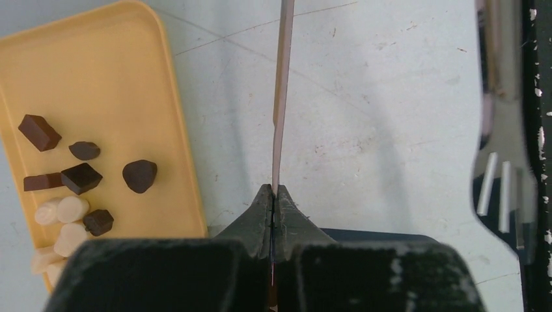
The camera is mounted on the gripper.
The range offset of the spot at pixel (34,213) beyond the spot at pixel (349,168) is 6.8cm.
The camera depth at the spot at pixel (498,34) is 20.0cm.
Measured point to point, the spot at pixel (498,34) and the spot at pixel (340,38) are 11.2cm apart.
